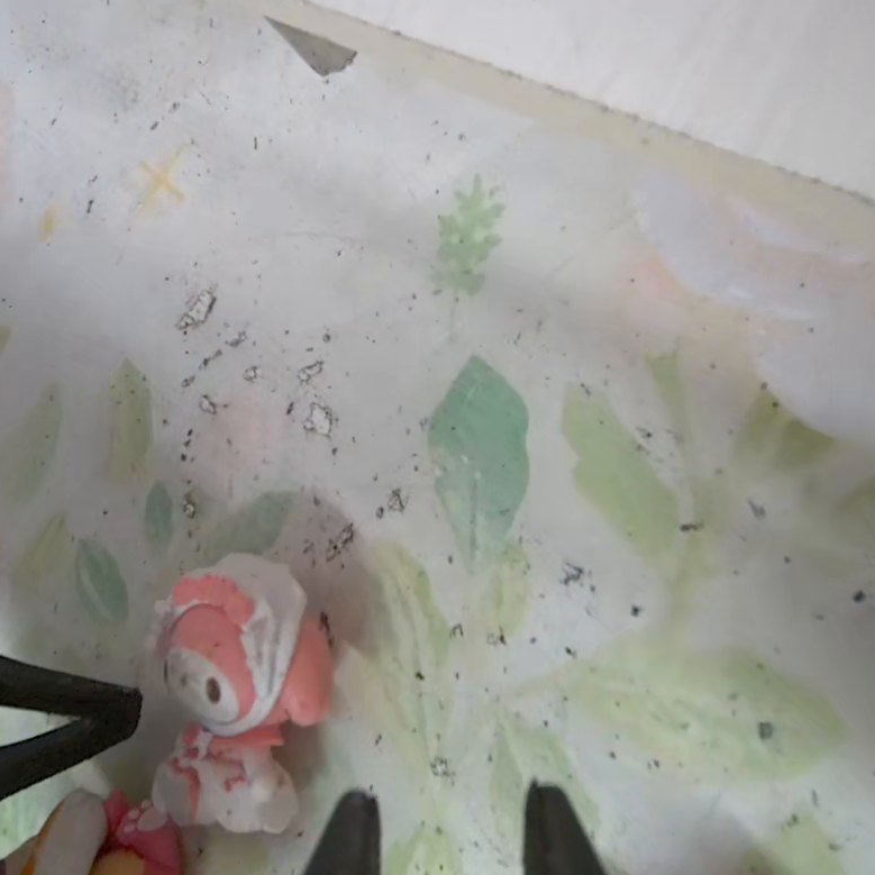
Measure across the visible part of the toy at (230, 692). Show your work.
Real size ≈ 4.0 cm
Edge pixels: (171, 691), (331, 694)
Size in the image = sqrt((331 - 171)^2 + (694 - 691)^2) = 160 px
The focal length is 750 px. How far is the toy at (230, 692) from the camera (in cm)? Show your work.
Distance from the camera = focal length * real size / size in the image = 750 * 4.0 / 160 = 18.8 cm
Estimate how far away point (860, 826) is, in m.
0.153
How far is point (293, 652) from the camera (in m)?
0.195
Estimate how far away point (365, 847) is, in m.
0.080
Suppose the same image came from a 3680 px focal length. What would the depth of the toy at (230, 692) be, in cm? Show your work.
Distance from the camera = focal length * real size / size in the image = 3680 * 4.0 / 160 = 92.0 cm
